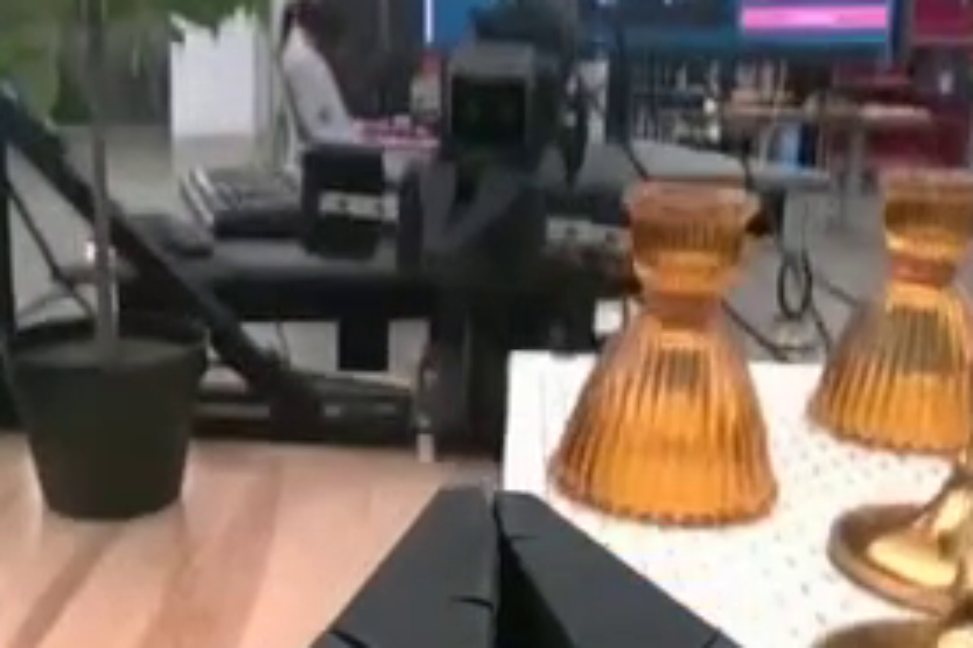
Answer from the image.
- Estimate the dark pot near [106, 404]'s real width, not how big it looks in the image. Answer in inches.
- About 3.7 inches.
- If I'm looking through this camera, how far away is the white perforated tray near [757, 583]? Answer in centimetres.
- About 28.3 centimetres.
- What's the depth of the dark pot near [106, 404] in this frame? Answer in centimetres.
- About 61.9 centimetres.
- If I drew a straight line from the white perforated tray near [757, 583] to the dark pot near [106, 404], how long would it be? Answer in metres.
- About 0.416 metres.
